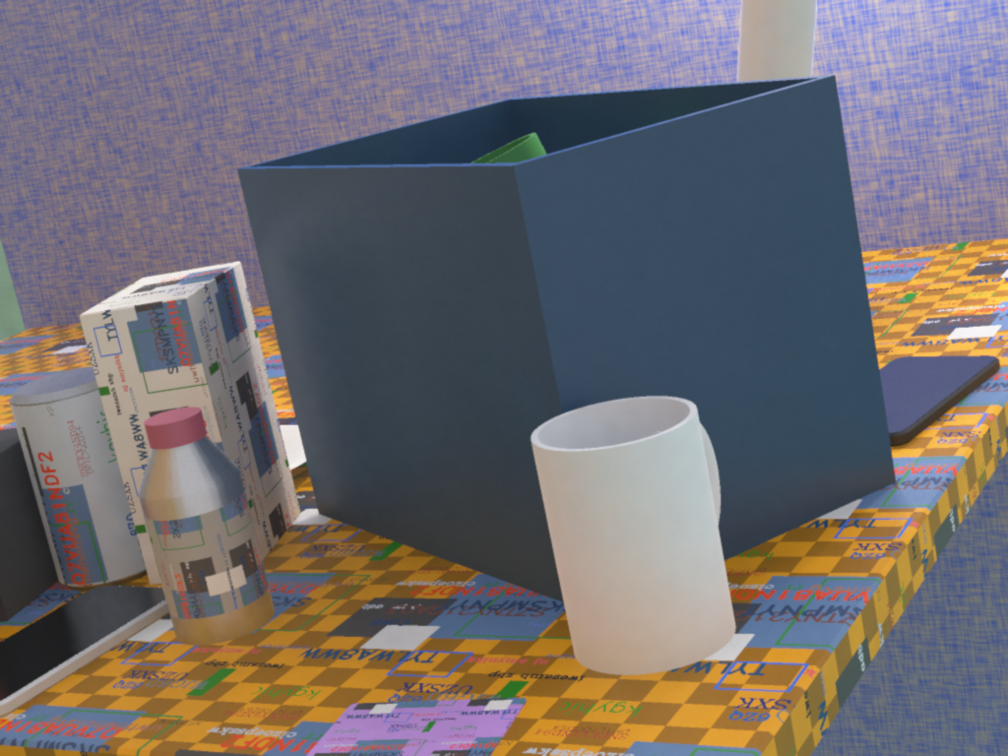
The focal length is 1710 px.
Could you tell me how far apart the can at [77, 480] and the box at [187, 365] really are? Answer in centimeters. around 10.2 centimeters
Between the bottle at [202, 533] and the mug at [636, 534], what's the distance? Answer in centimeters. around 25.4 centimeters
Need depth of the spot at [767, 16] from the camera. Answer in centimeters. around 121.1 centimeters
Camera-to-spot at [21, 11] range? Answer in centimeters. around 186.2 centimeters
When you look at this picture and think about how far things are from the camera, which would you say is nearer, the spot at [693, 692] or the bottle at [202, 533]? the spot at [693, 692]
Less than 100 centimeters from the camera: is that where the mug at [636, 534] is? yes
